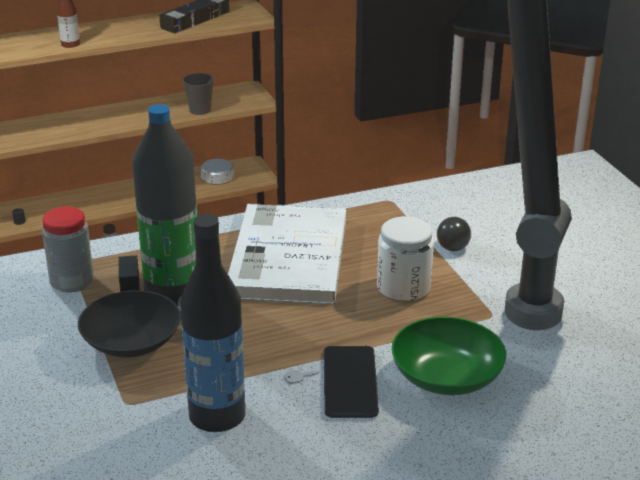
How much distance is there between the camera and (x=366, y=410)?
1.533 metres

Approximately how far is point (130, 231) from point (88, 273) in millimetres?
1453

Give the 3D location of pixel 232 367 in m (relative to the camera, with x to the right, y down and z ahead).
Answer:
(-0.111, 0.162, 1.464)

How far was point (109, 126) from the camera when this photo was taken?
2.760 m

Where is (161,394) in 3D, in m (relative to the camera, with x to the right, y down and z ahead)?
(-0.216, 0.211, 1.572)

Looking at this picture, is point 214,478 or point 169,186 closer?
point 214,478

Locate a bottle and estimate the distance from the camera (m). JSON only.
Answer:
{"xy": [212, 336], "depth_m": 1.425}

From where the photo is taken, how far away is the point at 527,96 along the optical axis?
153.2cm

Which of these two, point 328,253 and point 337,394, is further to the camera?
point 328,253

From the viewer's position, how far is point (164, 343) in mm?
1626

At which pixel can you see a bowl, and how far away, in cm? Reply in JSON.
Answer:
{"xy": [129, 323], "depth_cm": 170.3}

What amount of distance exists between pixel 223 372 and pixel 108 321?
307 millimetres

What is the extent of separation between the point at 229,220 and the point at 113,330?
35.3 cm

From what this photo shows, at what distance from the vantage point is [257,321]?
1.716 metres

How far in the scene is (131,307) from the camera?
5.620ft

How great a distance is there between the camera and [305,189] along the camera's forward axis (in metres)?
3.420

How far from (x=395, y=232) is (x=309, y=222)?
228mm

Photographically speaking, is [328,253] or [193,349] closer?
[193,349]

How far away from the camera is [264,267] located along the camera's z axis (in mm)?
1795
